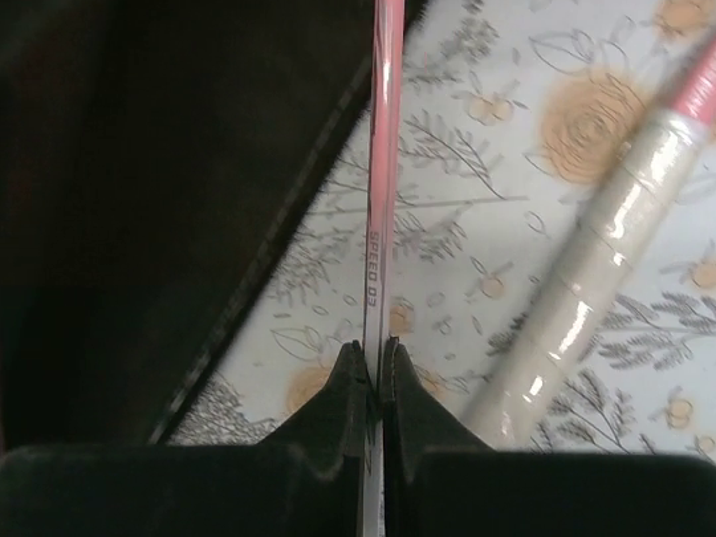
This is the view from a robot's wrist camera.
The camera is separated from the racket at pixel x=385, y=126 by 13 cm.
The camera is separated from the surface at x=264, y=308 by 25 cm.
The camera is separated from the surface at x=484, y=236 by 23 cm.
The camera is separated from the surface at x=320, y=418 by 9 cm.
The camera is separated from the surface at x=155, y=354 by 26 cm.
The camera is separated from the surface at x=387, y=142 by 13 cm.
